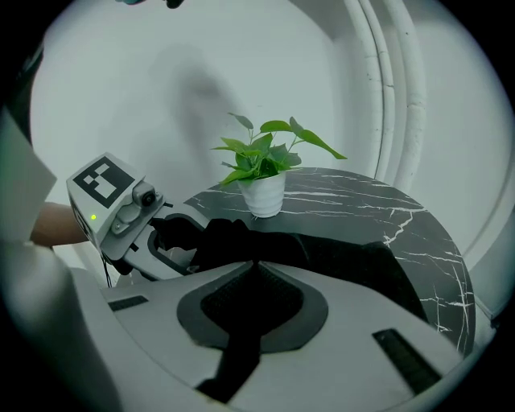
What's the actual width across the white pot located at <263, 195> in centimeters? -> 7.9 centimeters
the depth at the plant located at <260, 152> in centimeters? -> 18.4 centimeters
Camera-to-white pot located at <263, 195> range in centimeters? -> 22.6 centimeters
